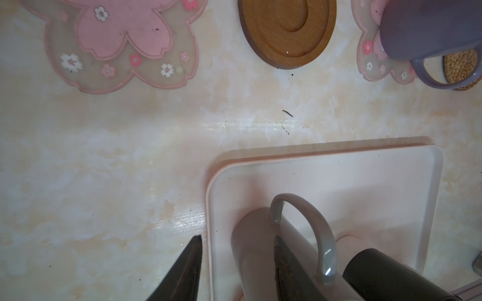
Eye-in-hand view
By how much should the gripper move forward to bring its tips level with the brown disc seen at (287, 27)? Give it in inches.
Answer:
I'd say 6.0 inches.
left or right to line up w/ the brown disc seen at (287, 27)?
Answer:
From what I can see, right.
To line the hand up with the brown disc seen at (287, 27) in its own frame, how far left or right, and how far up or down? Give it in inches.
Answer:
Move the gripper 2.1 inches to the right and 4.5 inches up.
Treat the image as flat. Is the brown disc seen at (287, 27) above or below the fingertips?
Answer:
The brown disc seen at (287, 27) appears above the fingertips in the image.
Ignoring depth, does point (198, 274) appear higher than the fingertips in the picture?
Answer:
No.
